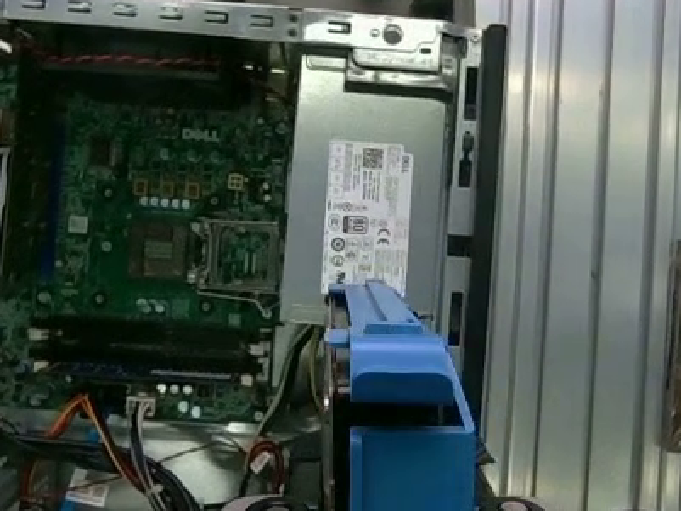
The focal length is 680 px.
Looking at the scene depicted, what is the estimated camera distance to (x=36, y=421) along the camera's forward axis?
46.9 centimetres

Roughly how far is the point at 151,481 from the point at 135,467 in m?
0.014

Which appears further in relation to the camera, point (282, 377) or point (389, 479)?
point (282, 377)

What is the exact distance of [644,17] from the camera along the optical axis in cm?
50.2

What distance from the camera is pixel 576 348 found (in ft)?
1.672

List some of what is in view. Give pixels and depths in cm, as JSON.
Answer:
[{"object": "power supply", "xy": [369, 216], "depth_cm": 34.0}, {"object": "disk", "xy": [396, 435], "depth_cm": 11.6}]

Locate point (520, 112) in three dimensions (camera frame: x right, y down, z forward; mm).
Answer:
(136, -108, 501)

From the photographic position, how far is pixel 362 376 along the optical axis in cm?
11.7

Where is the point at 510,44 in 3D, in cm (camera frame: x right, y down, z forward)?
(13.0, -16.1, 50.3)

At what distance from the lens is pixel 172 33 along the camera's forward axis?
320 millimetres

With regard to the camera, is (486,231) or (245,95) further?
(245,95)

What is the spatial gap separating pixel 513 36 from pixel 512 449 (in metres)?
0.310

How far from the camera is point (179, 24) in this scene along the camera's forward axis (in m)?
0.318

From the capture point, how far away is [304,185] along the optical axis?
13.32 inches

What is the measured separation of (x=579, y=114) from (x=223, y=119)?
10.49 inches

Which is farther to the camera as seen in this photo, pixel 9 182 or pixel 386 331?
pixel 9 182

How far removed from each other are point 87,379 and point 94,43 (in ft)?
0.788

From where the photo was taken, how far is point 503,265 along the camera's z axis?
0.505m
